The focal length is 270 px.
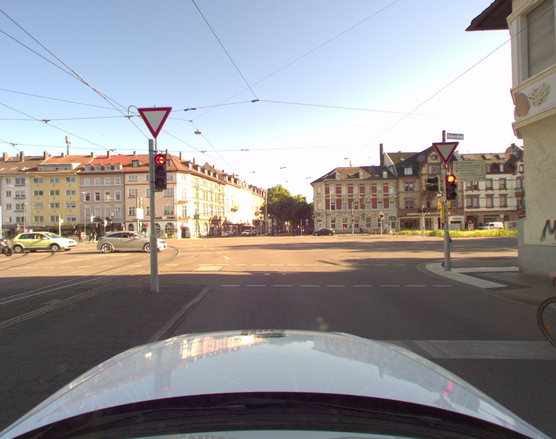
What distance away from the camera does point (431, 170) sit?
64702 millimetres

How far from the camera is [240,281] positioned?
7.43 meters

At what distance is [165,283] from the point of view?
23.0 feet

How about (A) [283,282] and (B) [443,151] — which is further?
(B) [443,151]

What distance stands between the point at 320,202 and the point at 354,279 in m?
52.4

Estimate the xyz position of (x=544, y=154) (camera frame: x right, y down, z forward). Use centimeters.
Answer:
(682, -164, 754)

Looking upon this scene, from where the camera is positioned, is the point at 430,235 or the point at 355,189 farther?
the point at 355,189

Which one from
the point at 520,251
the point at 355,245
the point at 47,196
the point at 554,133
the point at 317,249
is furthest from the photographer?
the point at 47,196

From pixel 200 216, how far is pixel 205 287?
5845 cm

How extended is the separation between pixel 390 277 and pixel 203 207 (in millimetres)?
60831

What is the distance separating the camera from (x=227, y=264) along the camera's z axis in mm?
10671

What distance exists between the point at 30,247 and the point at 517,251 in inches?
1041

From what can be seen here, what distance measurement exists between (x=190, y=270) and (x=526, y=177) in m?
10.3

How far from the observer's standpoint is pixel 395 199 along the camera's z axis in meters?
59.3

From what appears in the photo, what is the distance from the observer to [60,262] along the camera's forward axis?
1210cm

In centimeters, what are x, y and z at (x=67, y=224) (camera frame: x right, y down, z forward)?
(-4398, 109, 5387)

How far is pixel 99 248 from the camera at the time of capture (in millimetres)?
16229

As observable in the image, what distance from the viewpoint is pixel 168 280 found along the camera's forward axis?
7.37 metres

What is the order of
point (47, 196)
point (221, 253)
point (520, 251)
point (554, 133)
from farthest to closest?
1. point (47, 196)
2. point (221, 253)
3. point (520, 251)
4. point (554, 133)

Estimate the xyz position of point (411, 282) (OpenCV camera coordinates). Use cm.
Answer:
(356, 168, 758)

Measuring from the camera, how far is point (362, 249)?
17.2m

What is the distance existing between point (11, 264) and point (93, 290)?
962 cm
